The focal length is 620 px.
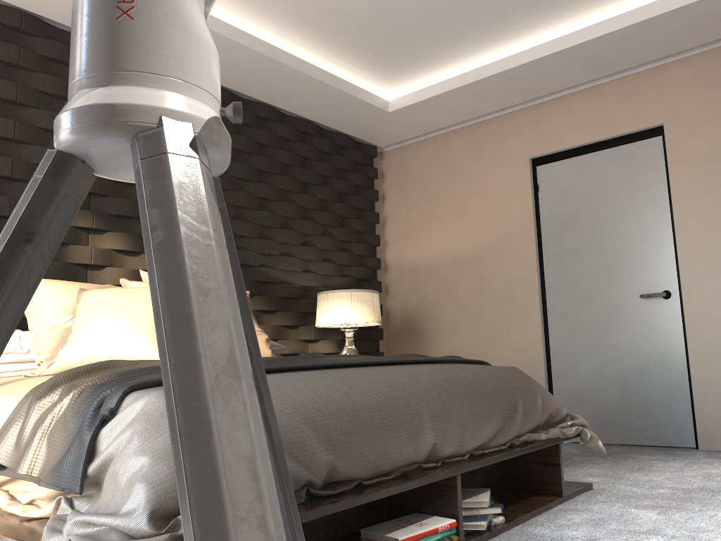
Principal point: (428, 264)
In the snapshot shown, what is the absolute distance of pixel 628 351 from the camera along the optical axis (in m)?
4.15

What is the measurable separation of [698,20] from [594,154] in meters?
1.11

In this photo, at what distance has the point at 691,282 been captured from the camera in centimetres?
390

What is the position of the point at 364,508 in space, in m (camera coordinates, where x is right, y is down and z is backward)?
(-0.21, 0.81, -2.05)

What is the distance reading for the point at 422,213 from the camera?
5.27 meters

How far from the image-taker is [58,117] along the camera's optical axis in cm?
36

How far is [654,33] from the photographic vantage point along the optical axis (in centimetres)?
374

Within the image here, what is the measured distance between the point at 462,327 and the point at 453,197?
1068mm

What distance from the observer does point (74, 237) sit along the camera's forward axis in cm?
330

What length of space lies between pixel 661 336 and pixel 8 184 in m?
3.83

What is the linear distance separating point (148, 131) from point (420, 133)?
4974 millimetres

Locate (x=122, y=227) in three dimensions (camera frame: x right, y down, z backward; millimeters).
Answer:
(-1744, -212, -3534)

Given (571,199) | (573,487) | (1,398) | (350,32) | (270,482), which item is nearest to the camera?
(270,482)

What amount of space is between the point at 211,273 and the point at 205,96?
132mm

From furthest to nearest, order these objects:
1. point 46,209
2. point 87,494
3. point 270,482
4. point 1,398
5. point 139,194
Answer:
point 1,398, point 87,494, point 46,209, point 139,194, point 270,482

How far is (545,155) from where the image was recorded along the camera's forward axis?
466 centimetres

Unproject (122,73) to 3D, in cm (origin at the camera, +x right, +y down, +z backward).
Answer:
(-18, -11, -36)

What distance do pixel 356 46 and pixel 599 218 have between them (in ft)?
6.68

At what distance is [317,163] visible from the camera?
485cm

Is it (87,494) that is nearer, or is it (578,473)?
(87,494)

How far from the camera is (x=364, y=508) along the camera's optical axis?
80.6 inches

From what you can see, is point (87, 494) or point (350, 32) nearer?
point (87, 494)
